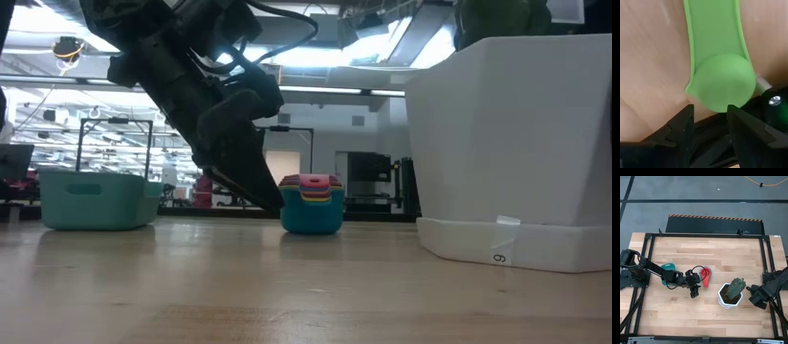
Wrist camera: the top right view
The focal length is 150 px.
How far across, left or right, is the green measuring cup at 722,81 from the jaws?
right by 0.9 centimeters
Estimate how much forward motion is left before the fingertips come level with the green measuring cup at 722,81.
1.7 centimeters
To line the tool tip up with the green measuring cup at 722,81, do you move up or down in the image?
up
